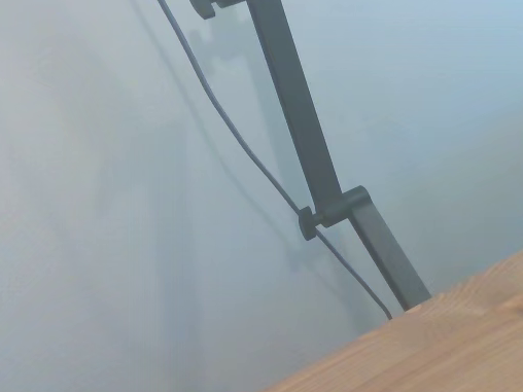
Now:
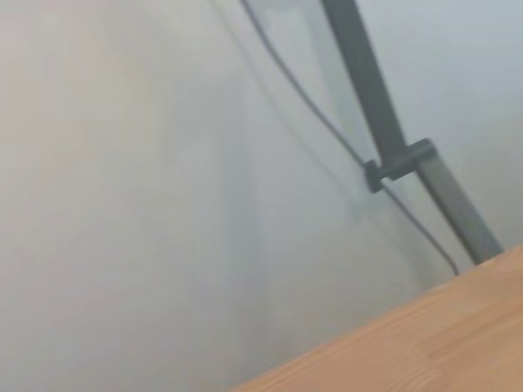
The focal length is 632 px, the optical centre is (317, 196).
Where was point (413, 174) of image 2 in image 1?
[346, 221]
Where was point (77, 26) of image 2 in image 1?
[12, 69]
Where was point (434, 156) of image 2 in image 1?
[367, 203]
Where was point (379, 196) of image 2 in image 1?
[314, 242]
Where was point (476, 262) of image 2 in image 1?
[405, 308]
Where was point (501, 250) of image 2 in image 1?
[429, 296]
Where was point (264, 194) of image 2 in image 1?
[200, 240]
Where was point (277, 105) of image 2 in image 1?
[215, 152]
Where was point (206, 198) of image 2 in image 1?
[140, 243]
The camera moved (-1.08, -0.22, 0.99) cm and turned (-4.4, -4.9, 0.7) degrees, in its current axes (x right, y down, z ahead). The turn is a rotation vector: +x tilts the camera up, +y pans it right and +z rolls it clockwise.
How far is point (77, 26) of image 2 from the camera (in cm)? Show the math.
Same point in image 1: (12, 69)
Lens distortion: small
With the camera's turn undone = (12, 69) rotated by (4.4, 4.9, -0.7) degrees = (70, 27)
Shift in x = 70 − 77 = -7 px, too small to triangulate
Depth by eye ≈ 58.7 cm
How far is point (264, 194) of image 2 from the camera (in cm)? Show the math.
Same point in image 1: (200, 240)
Lens distortion: small
With the camera's turn undone = (200, 240) rotated by (4.4, 4.9, -0.7) degrees = (256, 192)
Shift in x = 256 − 264 = -8 px, too small to triangulate
Depth by eye ≈ 75.3 cm
